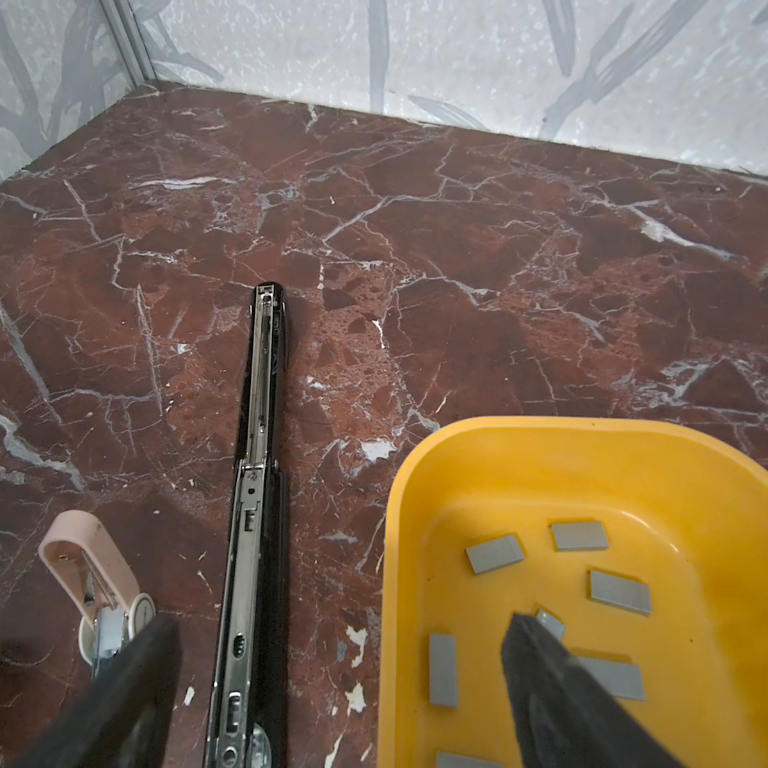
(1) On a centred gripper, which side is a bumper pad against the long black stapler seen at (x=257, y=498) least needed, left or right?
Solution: right
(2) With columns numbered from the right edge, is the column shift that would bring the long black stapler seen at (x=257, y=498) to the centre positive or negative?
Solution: negative
